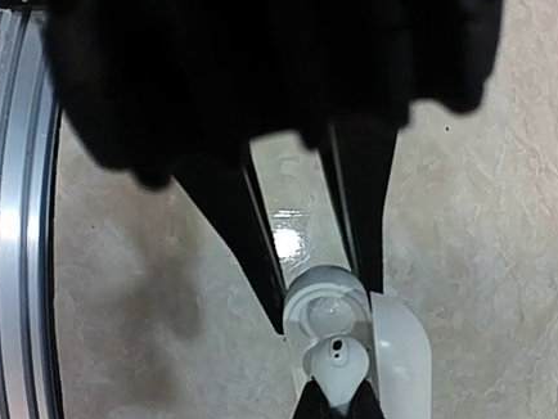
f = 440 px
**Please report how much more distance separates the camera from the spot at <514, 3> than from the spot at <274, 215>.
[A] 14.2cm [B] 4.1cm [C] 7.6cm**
C

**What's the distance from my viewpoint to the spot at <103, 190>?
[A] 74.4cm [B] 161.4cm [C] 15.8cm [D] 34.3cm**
D

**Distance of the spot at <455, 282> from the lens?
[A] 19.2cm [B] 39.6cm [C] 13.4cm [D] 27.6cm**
B

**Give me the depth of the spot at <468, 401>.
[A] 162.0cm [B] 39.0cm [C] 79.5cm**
B

